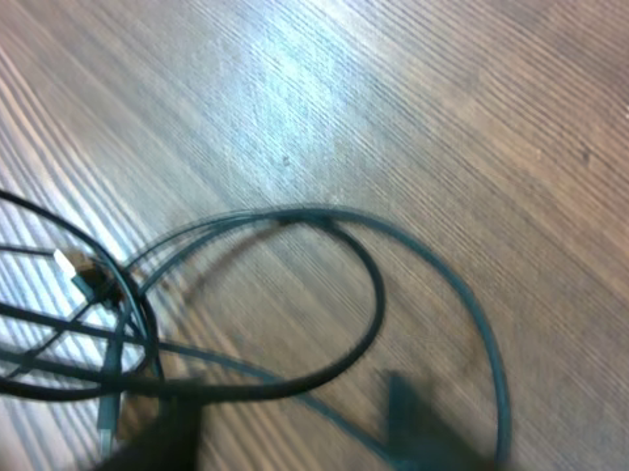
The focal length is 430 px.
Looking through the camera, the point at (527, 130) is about 16.3 centimetres away.
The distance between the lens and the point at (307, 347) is 17.0 centimetres.
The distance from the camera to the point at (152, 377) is 18.4 centimetres.
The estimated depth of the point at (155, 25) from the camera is 20.5 centimetres.
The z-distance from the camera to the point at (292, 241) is 17.7 centimetres.
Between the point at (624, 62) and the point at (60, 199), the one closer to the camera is the point at (624, 62).
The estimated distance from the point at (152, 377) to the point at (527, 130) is 18.4 centimetres.
